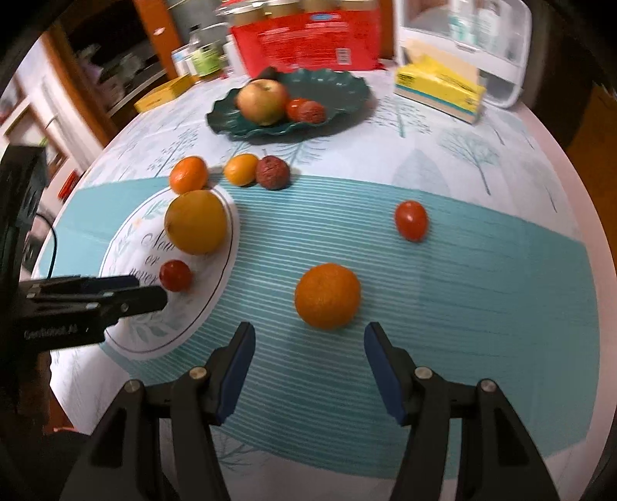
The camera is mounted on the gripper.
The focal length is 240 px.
<question>Nearer to camera: the orange at pixel (328, 295), or the yellow tissue box at pixel (440, 90)? Answer in a sentence.</question>
<answer>Of the orange at pixel (328, 295) and the yellow tissue box at pixel (440, 90), the lower depth value goes to the orange.</answer>
<question>Nearer to camera: pixel (178, 360), or pixel (220, 133)? Answer in a sentence.</question>
<answer>Of pixel (178, 360) and pixel (220, 133), the lower depth value goes to pixel (178, 360).</answer>
<question>Nearer to camera: pixel (398, 412), or the cherry tomato at pixel (410, 220)? Answer in a sentence.</question>
<answer>Of pixel (398, 412) and the cherry tomato at pixel (410, 220), the lower depth value goes to pixel (398, 412).</answer>
<question>Nearer to camera: pixel (419, 305), or pixel (207, 154)? Answer in a sentence.</question>
<answer>Of pixel (419, 305) and pixel (207, 154), the lower depth value goes to pixel (419, 305).</answer>
<question>Measure the yellow tissue box at pixel (440, 90) to the orange at pixel (328, 295), straight line. In centimeters, please. Answer in a sentence.</question>
<answer>As the crow flies, the yellow tissue box at pixel (440, 90) to the orange at pixel (328, 295) is 33.6 cm.</answer>
<question>Guess how far pixel (497, 301) is from the lens. In centimeters, please. Answer in a sentence.</question>
<answer>Looking through the camera, pixel (497, 301) is about 13.7 cm away.</answer>
<question>How far from the camera would you say pixel (414, 213) is, in centimeters? Answer in a sentence.</question>
<answer>The range from the camera to pixel (414, 213) is 15.3 cm.</answer>
